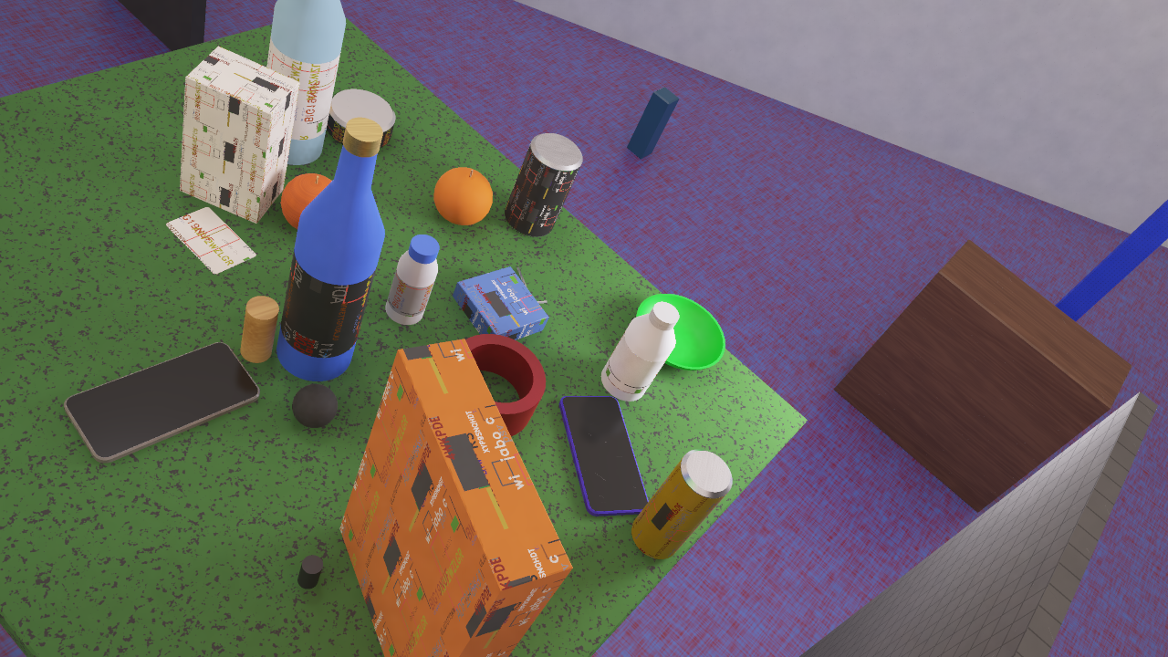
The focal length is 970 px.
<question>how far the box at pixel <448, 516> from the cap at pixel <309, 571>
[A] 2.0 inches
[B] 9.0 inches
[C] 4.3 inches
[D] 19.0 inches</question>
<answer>B</answer>
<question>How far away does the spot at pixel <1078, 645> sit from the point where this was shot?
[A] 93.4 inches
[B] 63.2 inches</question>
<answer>A</answer>
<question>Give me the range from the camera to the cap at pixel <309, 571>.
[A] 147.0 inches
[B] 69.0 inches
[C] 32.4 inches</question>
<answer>C</answer>
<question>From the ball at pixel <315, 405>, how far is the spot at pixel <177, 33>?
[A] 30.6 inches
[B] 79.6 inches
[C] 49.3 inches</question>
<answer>B</answer>
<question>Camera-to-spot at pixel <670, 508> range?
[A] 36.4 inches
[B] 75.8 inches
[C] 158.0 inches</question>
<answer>A</answer>
